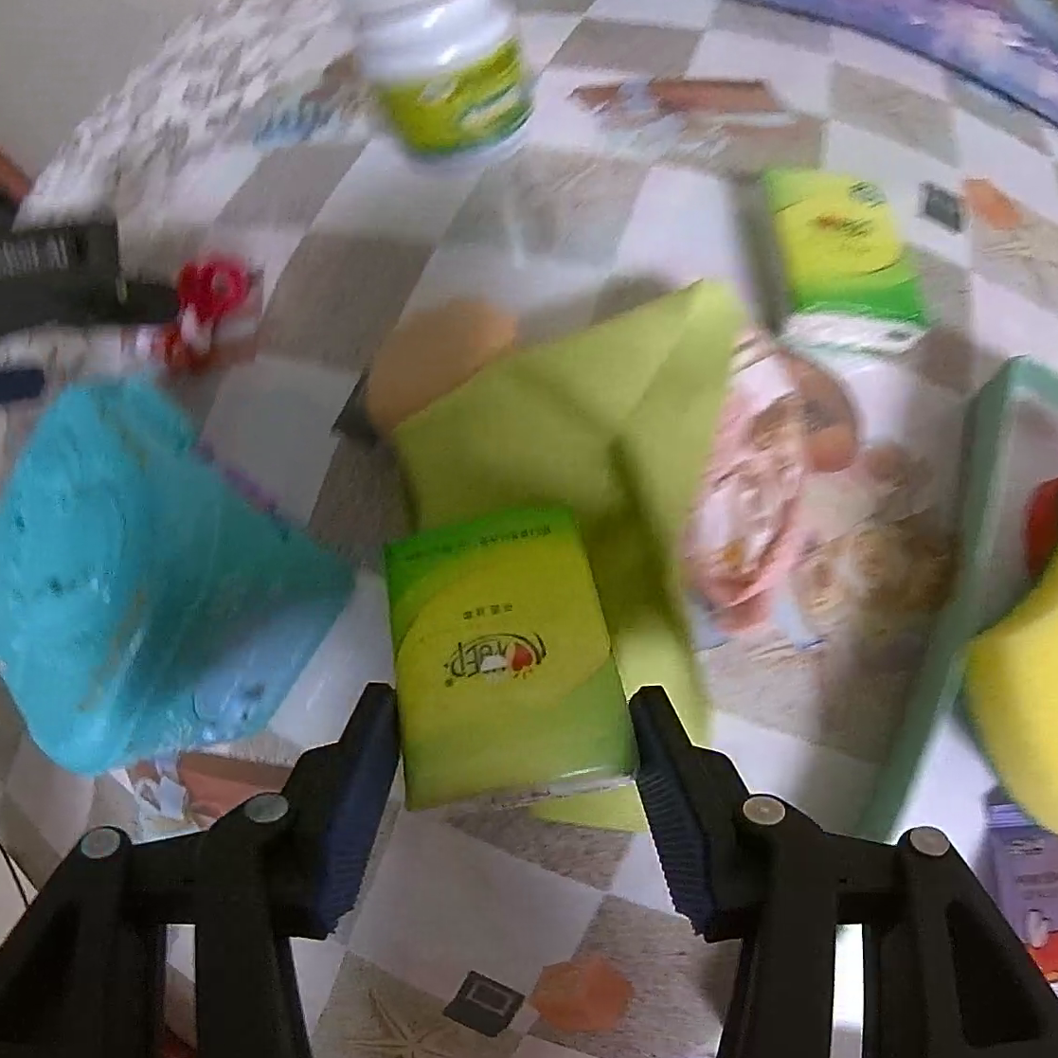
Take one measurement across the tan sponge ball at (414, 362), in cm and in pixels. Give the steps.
Real size ~ 4.8 cm
Edges: (366, 397), (496, 305)
Size in pixels = sqrt((496 - 366)**2 + (397 - 305)**2) = 159 px
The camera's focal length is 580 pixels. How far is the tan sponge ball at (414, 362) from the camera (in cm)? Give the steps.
Distance = focal length * real size / size in pixels = 580 * 4.8 / 159 = 17.5 cm
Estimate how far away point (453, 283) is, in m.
0.195
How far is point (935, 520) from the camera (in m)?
0.145
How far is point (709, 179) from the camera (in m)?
0.182
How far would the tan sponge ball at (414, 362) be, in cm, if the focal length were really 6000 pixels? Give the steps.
Distance = focal length * real size / size in pixels = 6000 * 4.8 / 159 = 181.1 cm
